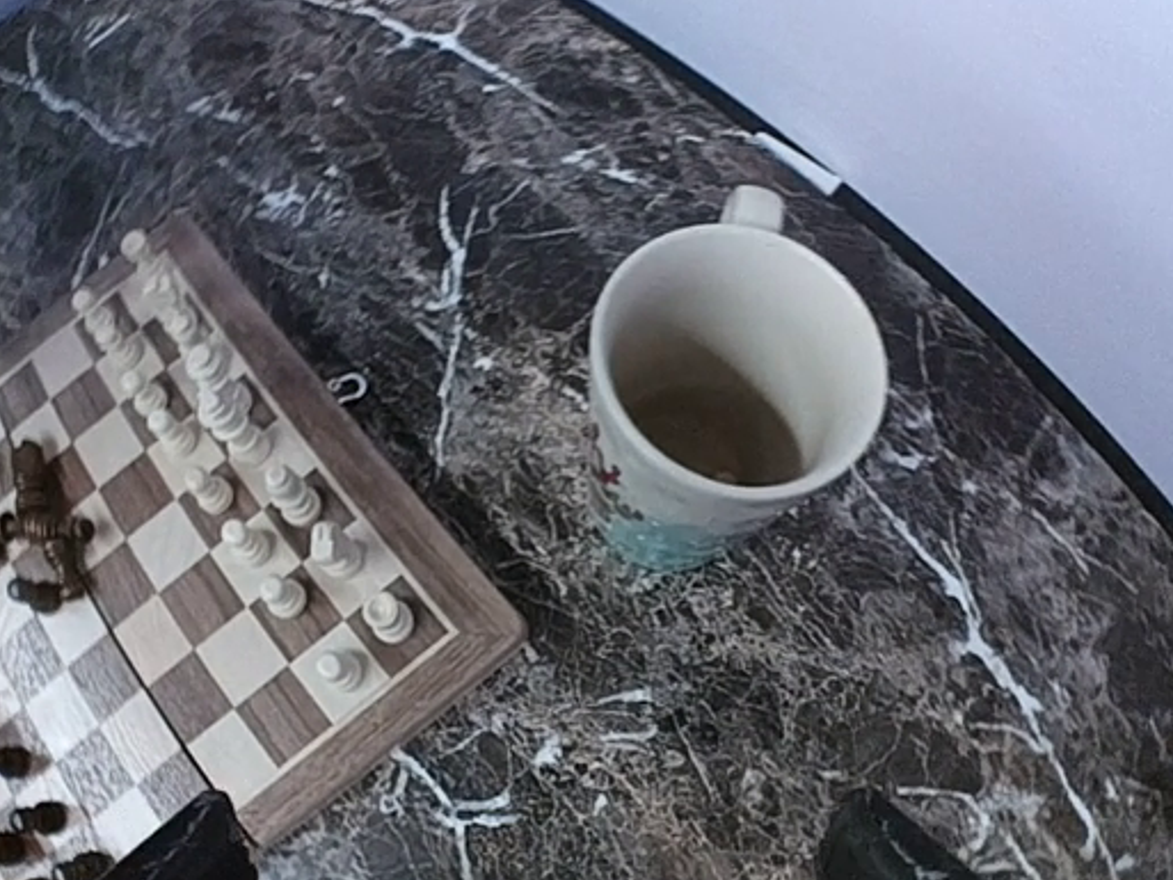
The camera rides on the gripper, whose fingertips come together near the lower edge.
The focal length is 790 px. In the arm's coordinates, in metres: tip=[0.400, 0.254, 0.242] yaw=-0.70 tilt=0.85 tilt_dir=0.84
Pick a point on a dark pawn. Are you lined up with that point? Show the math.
Dark pawn: pixel (10, 762)
Going straight down, the gripper lands at: (522, 786)
Offset right in the image ≈ -0.222 m
Offset up in the image ≈ -0.011 m (measured parallel to the ground, though from here the point appears above the landing spot)
Image right, in the arm's axes = (cos(yaw), sin(yaw)) = (cos(-0.70), sin(-0.70)) = (0.765, -0.644)
Image up, in the arm's axes = (-sin(yaw), cos(yaw)) = (0.644, 0.765)
Move = offset right · image right + offset up · image up = -0.222 · (0.765, -0.644) + (-0.011) · (0.644, 0.765) = (-0.177, 0.135) m
Target = tip + move = (0.400, 0.254) + (-0.177, 0.135) = (0.223, 0.389) m
Length of the move = √((-0.177)² + 0.135²) = 0.223 m
Lined up (within 0.02 m)? 0.223 ≥ 0.02, so no
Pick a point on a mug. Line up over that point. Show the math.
Mug: pixel (735, 350)
Going straight down, the gripper lands at: (522, 786)
Offset right in the image ≈ 0.079 m
Offset up in the image ≈ 0.155 m
Image right, in the arm's axes = (cos(yaw), sin(yaw)) = (cos(-0.70), sin(-0.70)) = (0.765, -0.644)
Image up, in the arm's axes = (-sin(yaw), cos(yaw)) = (0.644, 0.765)
Move = offset right · image right + offset up · image up = 0.079 · (0.765, -0.644) + 0.155 · (0.644, 0.765) = (0.160, 0.068) m
Target = tip + move = (0.400, 0.254) + (0.160, 0.068) = (0.560, 0.322) m
Length of the move = √(0.160² + 0.068²) = 0.174 m
Lined up before moving (within 0.02 m)? 0.174 ≥ 0.02, so no
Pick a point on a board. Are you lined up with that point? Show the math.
Board: pixel (161, 689)
Going straight down, the gripper lands at: (522, 786)
Offset right in the image ≈ -0.152 m
Offset up in the image ≈ 0.031 m
Image right, in the arm's axes = (cos(yaw), sin(yaw)) = (cos(-0.70), sin(-0.70)) = (0.765, -0.644)
Image up, in the arm's axes = (-sin(yaw), cos(yaw)) = (0.644, 0.765)
Move = offset right · image right + offset up · image up = -0.152 · (0.765, -0.644) + 0.031 · (0.644, 0.765) = (-0.096, 0.122) m
Target = tip + move = (0.400, 0.254) + (-0.096, 0.122) = (0.304, 0.376) m
Length of the move = √((-0.096)² + 0.122²) = 0.155 m
Lined up (within 0.02 m)? 0.155 ≥ 0.02, so no
